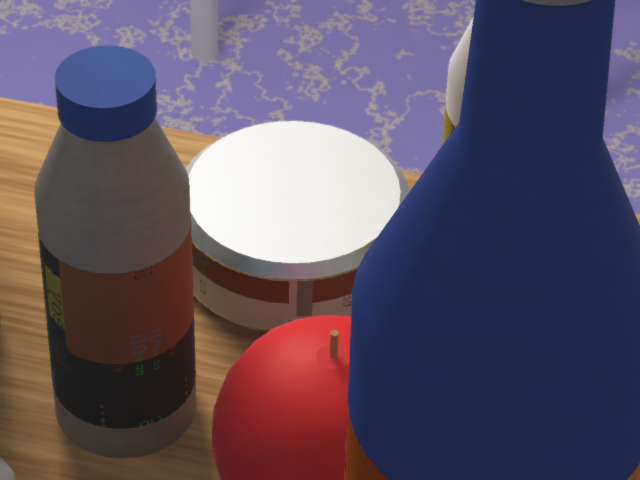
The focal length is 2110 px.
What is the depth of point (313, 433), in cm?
63.6
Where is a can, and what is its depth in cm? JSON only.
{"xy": [286, 220], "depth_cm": 74.6}
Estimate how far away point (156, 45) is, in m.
2.182
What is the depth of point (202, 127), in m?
2.087
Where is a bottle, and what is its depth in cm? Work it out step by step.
Location: (116, 260)
Edge pixels: (40, 255), (191, 248)
Size in pixels = sqrt((191 - 40)^2 + (255 - 248)^2) = 151 px
Physical size: about 4.8 cm
Distance from the camera = focal length * physical size / size in pixels = 2110 * 4.8 / 151 = 67.1 cm
